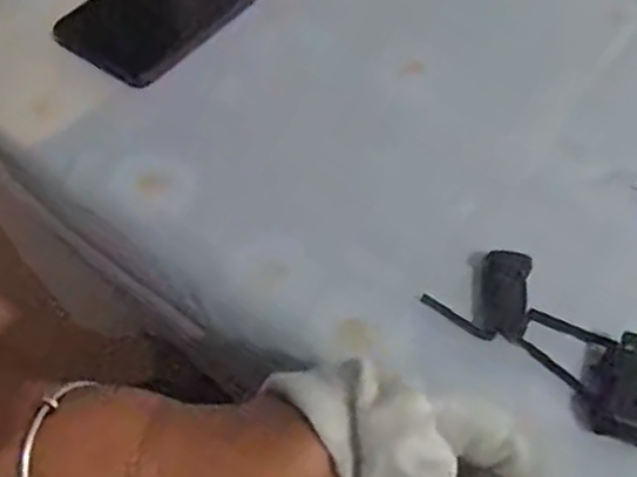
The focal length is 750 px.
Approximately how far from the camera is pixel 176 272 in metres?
0.369

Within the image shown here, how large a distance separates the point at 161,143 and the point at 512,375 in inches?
8.45

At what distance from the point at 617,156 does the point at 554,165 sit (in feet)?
0.116

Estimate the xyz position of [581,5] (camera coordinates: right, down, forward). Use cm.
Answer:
(16.2, -14.5, 48.6)

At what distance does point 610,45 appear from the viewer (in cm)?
46.9

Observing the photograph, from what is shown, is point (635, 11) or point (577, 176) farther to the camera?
point (635, 11)

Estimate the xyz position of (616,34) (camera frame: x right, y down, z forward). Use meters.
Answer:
(0.179, -0.123, 0.475)

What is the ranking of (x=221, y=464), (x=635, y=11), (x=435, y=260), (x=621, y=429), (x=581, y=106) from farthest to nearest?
(x=635, y=11)
(x=581, y=106)
(x=435, y=260)
(x=621, y=429)
(x=221, y=464)

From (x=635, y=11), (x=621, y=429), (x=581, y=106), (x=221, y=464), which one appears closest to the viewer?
(x=221, y=464)

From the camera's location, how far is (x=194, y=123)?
0.414 meters

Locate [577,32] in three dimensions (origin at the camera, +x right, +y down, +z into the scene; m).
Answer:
(0.155, -0.124, 0.470)

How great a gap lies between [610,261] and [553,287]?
0.039 m

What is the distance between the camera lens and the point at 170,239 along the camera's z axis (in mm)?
378

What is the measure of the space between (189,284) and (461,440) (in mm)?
168

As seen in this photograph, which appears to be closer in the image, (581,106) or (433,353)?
(433,353)

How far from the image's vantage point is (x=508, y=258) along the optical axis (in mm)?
369

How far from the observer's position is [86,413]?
25.7 centimetres

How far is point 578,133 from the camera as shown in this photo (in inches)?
16.79

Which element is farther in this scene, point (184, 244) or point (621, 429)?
point (184, 244)

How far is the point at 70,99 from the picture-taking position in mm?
418

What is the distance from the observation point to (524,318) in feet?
1.174

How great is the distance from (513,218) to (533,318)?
0.060 meters

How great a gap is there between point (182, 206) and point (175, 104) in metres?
0.067
